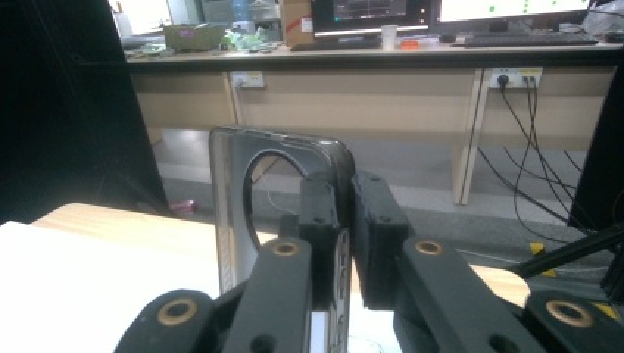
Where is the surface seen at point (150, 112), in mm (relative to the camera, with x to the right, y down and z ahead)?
(-979, -402, 1944)

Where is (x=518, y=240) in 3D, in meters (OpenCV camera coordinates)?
(0.910, 0.273, 1.389)

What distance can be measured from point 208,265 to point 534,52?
3.937 feet

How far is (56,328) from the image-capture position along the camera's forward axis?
0.350 metres

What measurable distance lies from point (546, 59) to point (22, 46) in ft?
6.082

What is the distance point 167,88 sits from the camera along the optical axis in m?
1.820

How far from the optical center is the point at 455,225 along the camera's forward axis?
1505mm

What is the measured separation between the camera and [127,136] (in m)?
1.387

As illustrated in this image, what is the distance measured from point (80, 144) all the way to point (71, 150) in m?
0.047

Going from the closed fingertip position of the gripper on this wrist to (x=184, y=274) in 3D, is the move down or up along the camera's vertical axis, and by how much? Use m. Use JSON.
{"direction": "down", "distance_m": 0.115}

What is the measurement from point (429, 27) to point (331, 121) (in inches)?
26.97

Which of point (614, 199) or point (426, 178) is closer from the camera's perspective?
point (614, 199)

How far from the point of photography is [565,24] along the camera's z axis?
1465 millimetres

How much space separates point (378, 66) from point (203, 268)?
0.953 meters

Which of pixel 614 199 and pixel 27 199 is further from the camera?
pixel 27 199

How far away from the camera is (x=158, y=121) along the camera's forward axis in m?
1.963

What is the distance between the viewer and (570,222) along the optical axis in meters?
1.228

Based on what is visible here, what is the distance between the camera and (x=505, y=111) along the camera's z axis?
4.497ft

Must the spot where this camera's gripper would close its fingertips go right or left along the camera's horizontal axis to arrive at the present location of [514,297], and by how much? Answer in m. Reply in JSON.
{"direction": "right", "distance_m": 0.222}

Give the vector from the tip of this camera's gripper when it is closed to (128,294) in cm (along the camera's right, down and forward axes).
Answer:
(-23.1, 13.4, 27.3)

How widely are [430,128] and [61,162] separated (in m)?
1.672

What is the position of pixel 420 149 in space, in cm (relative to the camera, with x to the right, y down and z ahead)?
(77.4, -20.5, 226.5)

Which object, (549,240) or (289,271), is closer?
(289,271)

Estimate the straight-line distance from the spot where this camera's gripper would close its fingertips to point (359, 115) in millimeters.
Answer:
1538

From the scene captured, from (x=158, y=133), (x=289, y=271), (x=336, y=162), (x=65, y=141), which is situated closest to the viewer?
(x=289, y=271)

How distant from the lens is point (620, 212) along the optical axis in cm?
112.0

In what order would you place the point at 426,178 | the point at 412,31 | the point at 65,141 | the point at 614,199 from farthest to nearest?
the point at 426,178 → the point at 412,31 → the point at 65,141 → the point at 614,199
